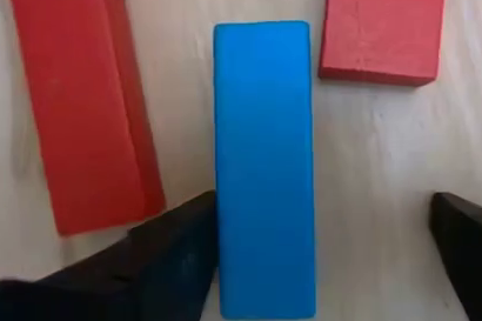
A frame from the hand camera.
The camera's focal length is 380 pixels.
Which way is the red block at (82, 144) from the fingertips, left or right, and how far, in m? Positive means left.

0.060

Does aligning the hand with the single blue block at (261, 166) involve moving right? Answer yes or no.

No

